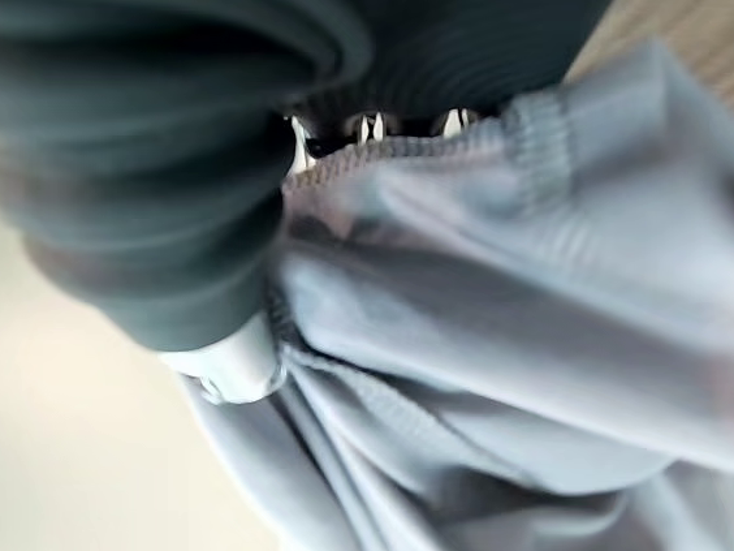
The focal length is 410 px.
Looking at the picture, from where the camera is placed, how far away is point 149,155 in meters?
0.05

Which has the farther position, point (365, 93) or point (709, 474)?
point (709, 474)

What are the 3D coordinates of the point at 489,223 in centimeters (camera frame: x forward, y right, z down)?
(7.7, 2.3, -0.9)

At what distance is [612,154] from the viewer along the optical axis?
72 mm

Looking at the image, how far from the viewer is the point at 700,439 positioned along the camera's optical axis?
77mm

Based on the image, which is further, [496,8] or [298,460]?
[298,460]

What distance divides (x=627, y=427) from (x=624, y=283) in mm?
28

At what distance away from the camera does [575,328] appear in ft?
0.27

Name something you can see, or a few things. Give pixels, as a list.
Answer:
- grey cloth (506, 348)

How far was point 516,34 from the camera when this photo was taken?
6.5 centimetres

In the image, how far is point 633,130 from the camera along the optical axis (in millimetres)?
71

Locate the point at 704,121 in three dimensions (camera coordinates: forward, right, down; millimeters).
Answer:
(77, 60, -27)

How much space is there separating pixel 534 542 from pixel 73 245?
110mm

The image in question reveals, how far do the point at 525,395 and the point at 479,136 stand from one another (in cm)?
5.0

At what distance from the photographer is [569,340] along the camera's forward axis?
3.25 inches

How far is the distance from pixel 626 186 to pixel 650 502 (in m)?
0.09

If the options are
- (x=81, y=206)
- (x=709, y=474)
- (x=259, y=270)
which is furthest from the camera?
(x=709, y=474)

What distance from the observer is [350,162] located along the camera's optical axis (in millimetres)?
81
